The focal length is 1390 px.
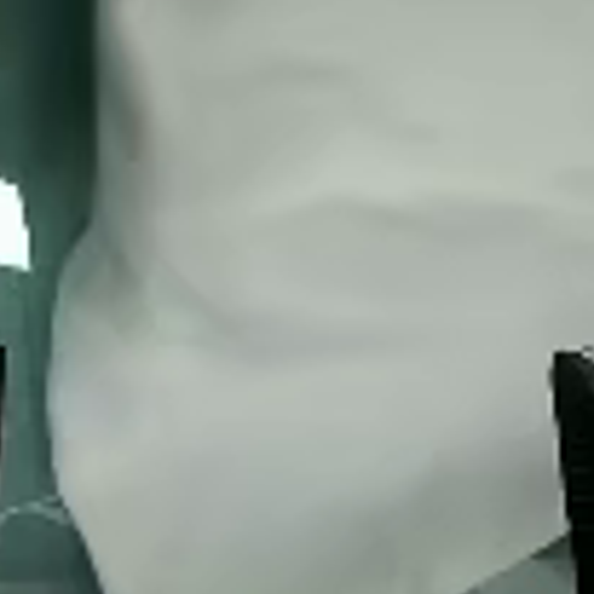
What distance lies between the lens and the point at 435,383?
0.298 metres

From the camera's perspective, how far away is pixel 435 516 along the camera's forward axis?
33.9cm

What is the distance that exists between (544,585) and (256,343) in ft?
0.659

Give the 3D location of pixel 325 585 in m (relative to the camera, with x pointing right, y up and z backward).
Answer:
(0.007, -0.067, -0.332)

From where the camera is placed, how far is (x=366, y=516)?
0.321 meters

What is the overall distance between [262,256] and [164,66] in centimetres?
5.1

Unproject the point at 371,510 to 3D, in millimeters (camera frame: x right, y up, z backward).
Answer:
(17, -48, -320)

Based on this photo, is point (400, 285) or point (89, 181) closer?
point (89, 181)

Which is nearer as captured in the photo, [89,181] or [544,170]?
[89,181]

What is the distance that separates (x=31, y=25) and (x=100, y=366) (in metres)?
0.072

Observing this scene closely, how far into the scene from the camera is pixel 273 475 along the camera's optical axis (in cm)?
28.7

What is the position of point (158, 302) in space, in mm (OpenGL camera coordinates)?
(-23, -1, -228)

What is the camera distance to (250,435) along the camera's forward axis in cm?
27.2

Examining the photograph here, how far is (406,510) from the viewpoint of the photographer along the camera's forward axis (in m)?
0.330

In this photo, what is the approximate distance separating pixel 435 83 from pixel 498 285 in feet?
0.219

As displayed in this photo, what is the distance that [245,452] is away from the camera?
0.275m

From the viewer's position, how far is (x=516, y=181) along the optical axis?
26.6 centimetres

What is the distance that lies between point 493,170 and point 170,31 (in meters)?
0.090

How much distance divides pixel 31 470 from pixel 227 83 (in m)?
0.079

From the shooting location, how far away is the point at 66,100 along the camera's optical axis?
0.187 metres
